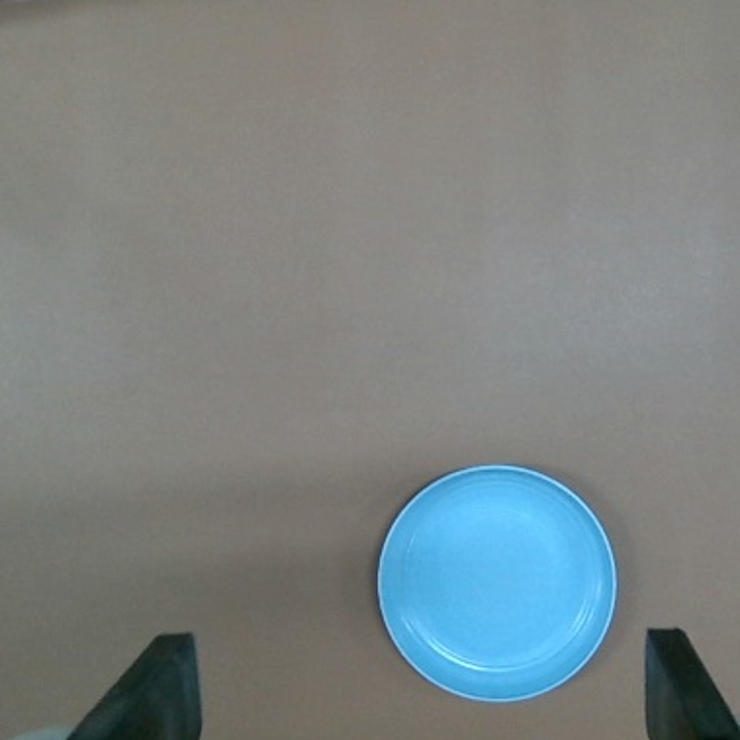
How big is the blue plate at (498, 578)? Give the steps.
Physical size ≈ 19.7 cm
Edge pixels: (378, 584), (615, 584)
Size in the image = 615 − 378 = 237 px
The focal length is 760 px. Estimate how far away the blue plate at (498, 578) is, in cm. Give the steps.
Depth = focal length × physical size / size in the image = 760 × 19.7 / 237 = 63.2 cm
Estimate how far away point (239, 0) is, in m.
0.663
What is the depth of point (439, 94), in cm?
65.6
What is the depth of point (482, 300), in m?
0.652
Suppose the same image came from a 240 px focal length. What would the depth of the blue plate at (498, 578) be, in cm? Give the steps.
Depth = focal length × physical size / size in the image = 240 × 19.7 / 237 = 19.9 cm
